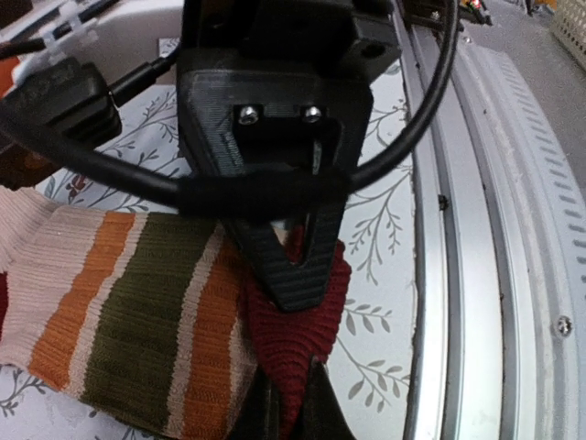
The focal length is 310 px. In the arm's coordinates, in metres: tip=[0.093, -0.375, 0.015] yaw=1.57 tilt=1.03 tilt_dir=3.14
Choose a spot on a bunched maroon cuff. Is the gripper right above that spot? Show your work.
Bunched maroon cuff: pixel (298, 321)
Spot straight below the gripper: (291, 373)
Offset right in the image ≈ 0.003 m
Offset up in the image ≈ 0.016 m
Image right, in the arm's axes = (cos(yaw), sin(yaw)) = (cos(1.57), sin(1.57)) = (0.001, 1.000)
Image up, in the arm's axes = (-sin(yaw), cos(yaw)) = (-1.000, 0.001)
Move = offset right × image right + offset up × image up = 0.003 × (0.001, 1.000) + 0.016 × (-1.000, 0.001) = (-0.016, 0.003) m
New position = tip + move = (0.093, -0.375) + (-0.016, 0.003) = (0.077, -0.372) m
Distance to move = √((-0.016)² + 0.003²) = 0.016 m
Lined up (within 0.02 m)? 0.016 < 0.02, so yes
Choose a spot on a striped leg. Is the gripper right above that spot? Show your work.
Striped leg: pixel (138, 303)
Spot straight below the gripper: (291, 373)
Offset right in the image ≈ -0.056 m
Offset up in the image ≈ 0.021 m
Image right, in the arm's axes = (cos(yaw), sin(yaw)) = (cos(1.57), sin(1.57)) = (0.001, 1.000)
Image up, in the arm's axes = (-sin(yaw), cos(yaw)) = (-1.000, 0.001)
Move = offset right × image right + offset up × image up = -0.056 × (0.001, 1.000) + 0.021 × (-1.000, 0.001) = (-0.021, -0.056) m
New position = tip + move = (0.093, -0.375) + (-0.021, -0.056) = (0.072, -0.431) m
Distance to move = √((-0.021)² + (-0.056)²) = 0.060 m
Lined up (within 0.02 m)? 0.060 ≥ 0.02, so no
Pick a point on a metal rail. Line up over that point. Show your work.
Metal rail: pixel (476, 276)
Spot straight below the gripper: (291, 373)
Offset right in the image ≈ 0.084 m
Offset up in the image ≈ 0.035 m
Image right, in the arm's axes = (cos(yaw), sin(yaw)) = (cos(1.57), sin(1.57)) = (0.001, 1.000)
Image up, in the arm's axes = (-sin(yaw), cos(yaw)) = (-1.000, 0.001)
Move = offset right × image right + offset up × image up = 0.084 × (0.001, 1.000) + 0.035 × (-1.000, 0.001) = (-0.035, 0.084) m
New position = tip + move = (0.093, -0.375) + (-0.035, 0.084) = (0.058, -0.291) m
Distance to move = √((-0.035)² + 0.084²) = 0.091 m
Lined up to begin with (within 0.02 m)? 0.091 ≥ 0.02, so no
